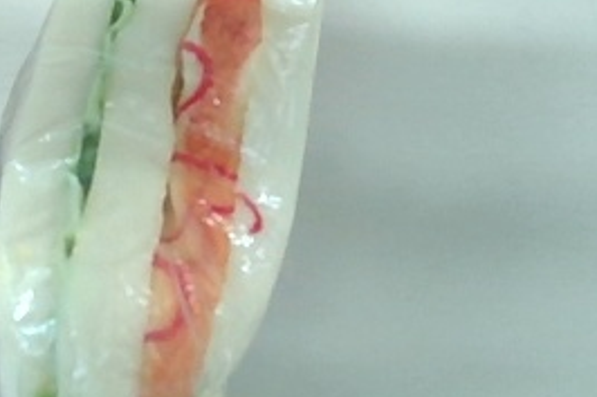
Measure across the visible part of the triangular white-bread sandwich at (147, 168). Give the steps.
Real size ≈ 4.8 cm
Opposite edges: (3, 151), (295, 186)
Apparent size = sqrt((295 - 3)^2 + (186 - 151)^2) = 294 px
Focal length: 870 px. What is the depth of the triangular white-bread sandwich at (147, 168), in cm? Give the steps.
Distance = focal length * real size / apparent size = 870 * 4.8 / 294 = 14.2 cm
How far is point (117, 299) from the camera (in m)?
0.126
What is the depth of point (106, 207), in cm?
13.3
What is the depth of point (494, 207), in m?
0.304
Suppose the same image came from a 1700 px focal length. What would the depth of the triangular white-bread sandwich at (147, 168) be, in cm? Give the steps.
Distance = focal length * real size / apparent size = 1700 * 4.8 / 294 = 27.8 cm
